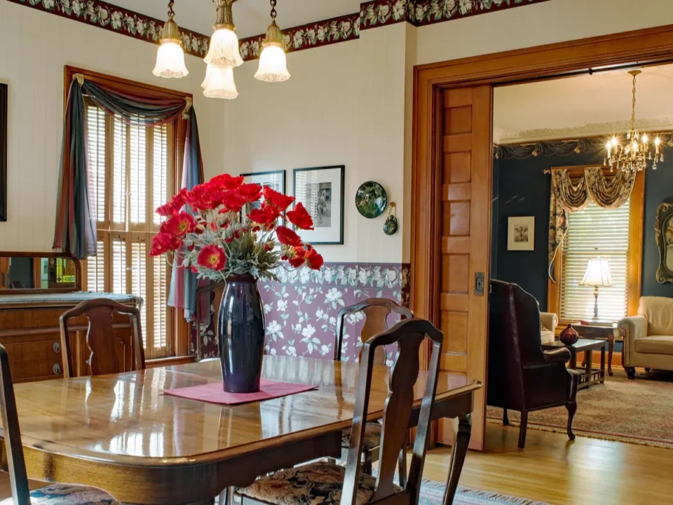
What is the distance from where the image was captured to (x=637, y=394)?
22.4ft

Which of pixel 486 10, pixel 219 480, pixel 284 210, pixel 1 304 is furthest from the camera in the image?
pixel 486 10

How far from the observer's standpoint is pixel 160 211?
7.26 ft

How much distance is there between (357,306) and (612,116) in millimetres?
6054

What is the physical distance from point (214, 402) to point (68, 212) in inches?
105

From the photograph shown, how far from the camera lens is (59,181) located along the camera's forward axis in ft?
14.3

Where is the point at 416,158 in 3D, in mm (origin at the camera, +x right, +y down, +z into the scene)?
(511, -604, 4583)

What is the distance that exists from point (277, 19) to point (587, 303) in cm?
562

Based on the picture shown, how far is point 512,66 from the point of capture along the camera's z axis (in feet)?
14.0

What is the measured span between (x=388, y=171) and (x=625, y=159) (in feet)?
12.5

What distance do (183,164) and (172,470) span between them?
12.9 ft

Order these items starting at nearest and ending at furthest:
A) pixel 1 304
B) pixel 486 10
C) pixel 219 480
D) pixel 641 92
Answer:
pixel 219 480 → pixel 1 304 → pixel 486 10 → pixel 641 92

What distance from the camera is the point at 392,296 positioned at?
4605mm

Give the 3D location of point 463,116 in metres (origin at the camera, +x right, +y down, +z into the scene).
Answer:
(0.80, -0.87, 4.57)

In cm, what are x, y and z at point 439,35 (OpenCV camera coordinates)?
(65, -137, 454)

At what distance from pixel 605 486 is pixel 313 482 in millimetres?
2215

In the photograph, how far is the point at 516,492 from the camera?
12.2ft

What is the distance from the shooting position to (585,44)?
4076mm

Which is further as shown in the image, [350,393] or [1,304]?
[1,304]

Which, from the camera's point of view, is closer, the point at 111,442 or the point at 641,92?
the point at 111,442

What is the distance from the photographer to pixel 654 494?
147 inches

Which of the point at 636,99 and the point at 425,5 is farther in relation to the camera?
the point at 636,99

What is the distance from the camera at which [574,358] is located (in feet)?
24.4
